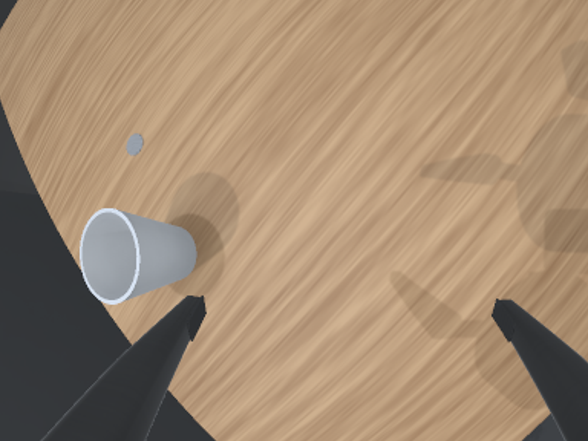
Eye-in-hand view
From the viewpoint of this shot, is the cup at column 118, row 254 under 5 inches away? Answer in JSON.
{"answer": false}

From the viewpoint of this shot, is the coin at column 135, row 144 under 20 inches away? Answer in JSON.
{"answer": true}

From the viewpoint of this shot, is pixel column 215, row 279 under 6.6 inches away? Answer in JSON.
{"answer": false}

